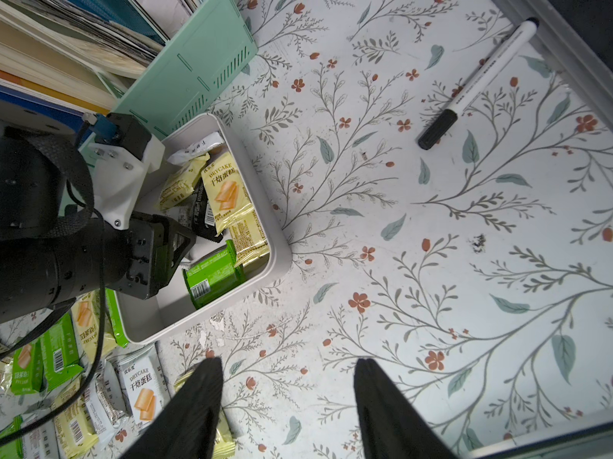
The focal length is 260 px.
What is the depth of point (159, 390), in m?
0.298
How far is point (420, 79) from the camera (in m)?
0.279
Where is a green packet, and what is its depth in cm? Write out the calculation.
Position in the image: (60, 356)
Endpoints: (41, 355), (76, 347)
Apparent span = sqrt((76 - 41)^2 + (355 - 347)^2) = 36 px
True span ≈ 4.9 cm
Depth = focal length * true span / apparent span = 260 * 4.9 / 36 = 35.4 cm
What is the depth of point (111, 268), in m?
0.229
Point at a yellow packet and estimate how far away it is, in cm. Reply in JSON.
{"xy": [229, 199], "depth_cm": 27.0}
